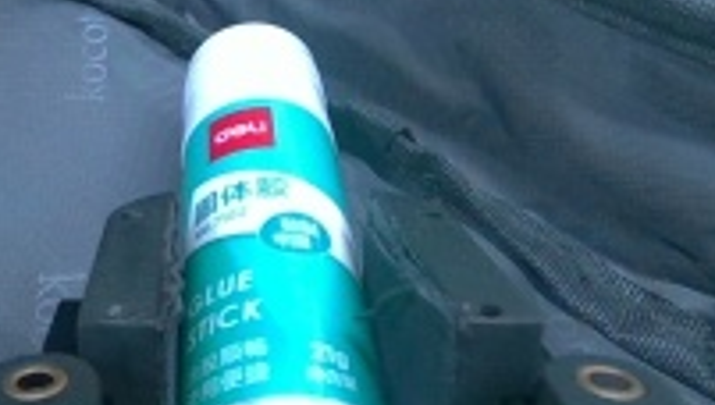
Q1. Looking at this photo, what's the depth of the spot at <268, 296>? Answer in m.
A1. 0.081

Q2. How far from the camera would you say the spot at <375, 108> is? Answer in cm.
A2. 15.9

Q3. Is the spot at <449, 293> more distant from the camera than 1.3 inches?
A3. Yep.

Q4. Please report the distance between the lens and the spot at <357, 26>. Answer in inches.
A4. 6.2

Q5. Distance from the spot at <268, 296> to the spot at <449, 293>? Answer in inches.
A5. 0.7

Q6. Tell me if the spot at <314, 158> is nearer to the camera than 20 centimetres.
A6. Yep.

